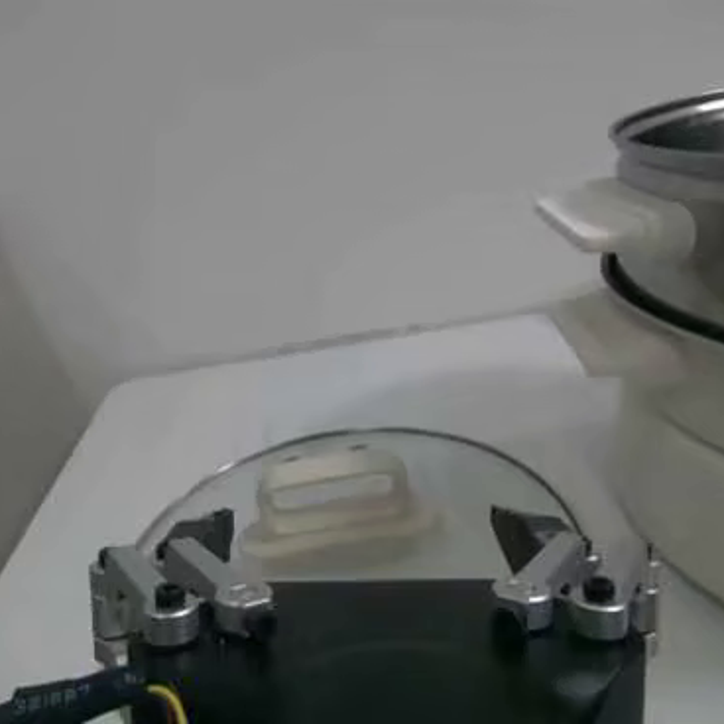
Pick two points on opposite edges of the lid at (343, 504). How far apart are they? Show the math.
Actual span ≈ 27.1 cm
Edges: (172, 504), (563, 504)
Span in pixels = 563 - 172 = 391 px
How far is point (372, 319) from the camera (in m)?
0.70
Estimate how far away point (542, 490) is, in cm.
42.2
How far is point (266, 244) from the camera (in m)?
0.67
